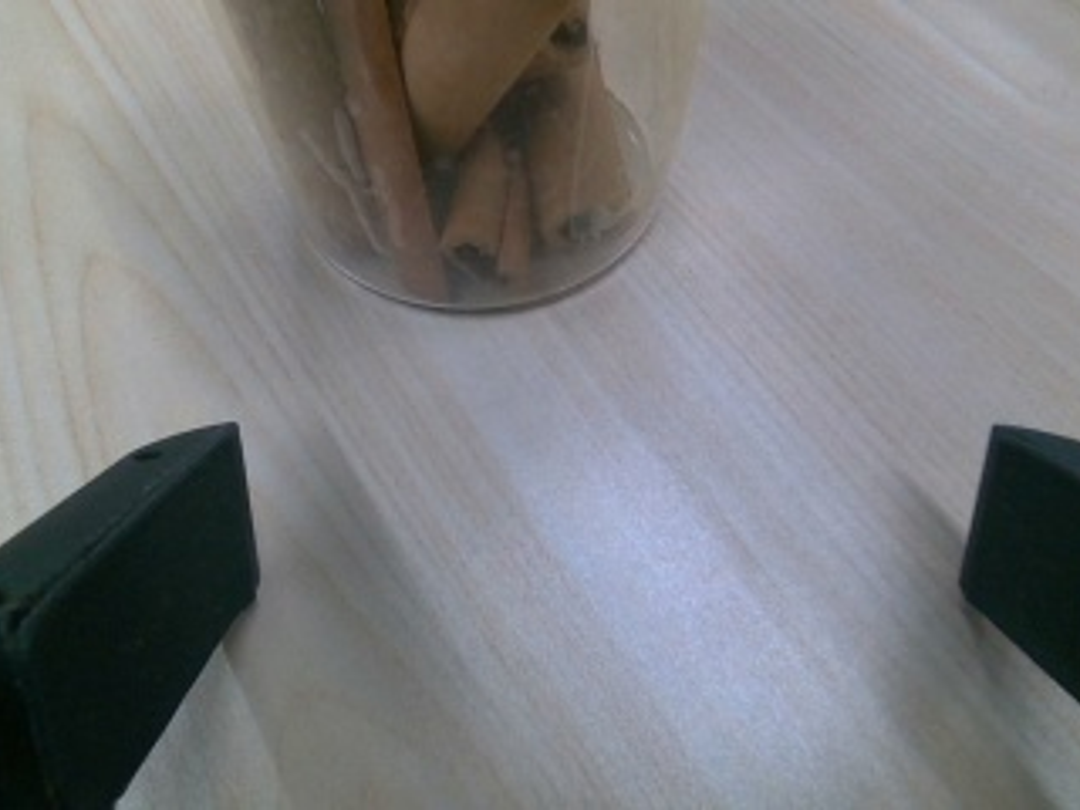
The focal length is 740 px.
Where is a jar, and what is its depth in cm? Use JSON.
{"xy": [477, 116], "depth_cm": 9.0}
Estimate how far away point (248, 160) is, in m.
0.131
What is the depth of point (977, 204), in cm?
12.6
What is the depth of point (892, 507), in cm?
10.1
